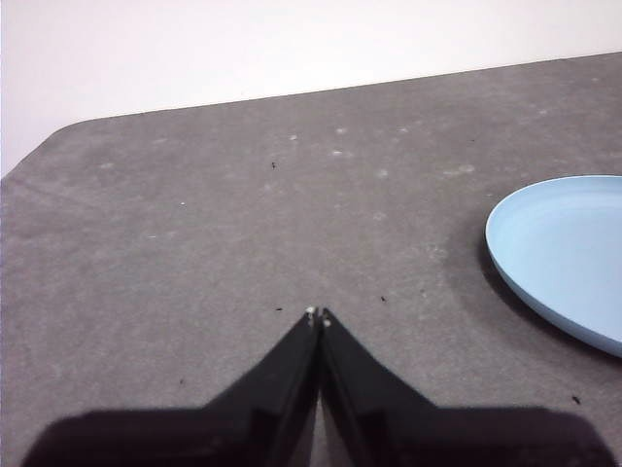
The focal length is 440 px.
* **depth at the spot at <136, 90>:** 0.716 meters
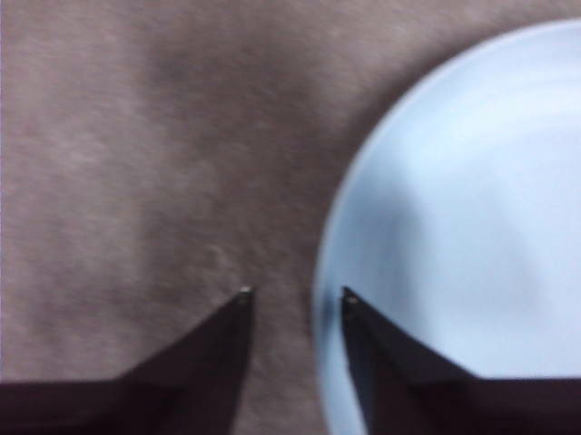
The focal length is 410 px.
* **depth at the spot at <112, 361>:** 0.159 meters
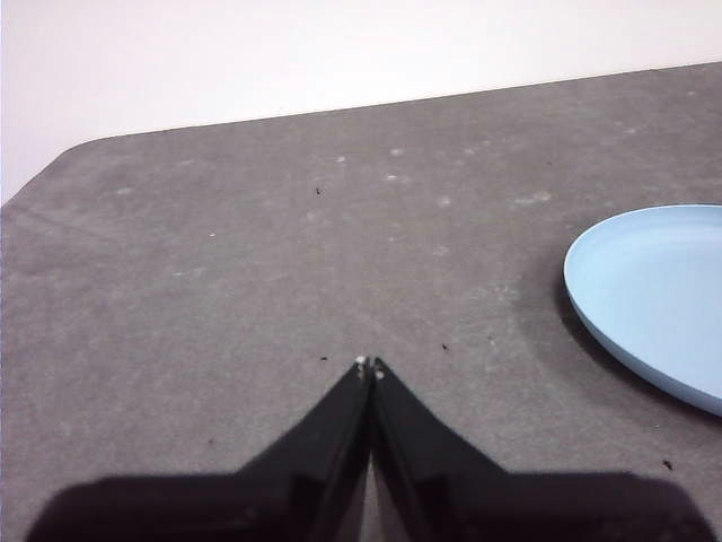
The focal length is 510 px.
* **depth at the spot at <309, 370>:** 0.301 meters
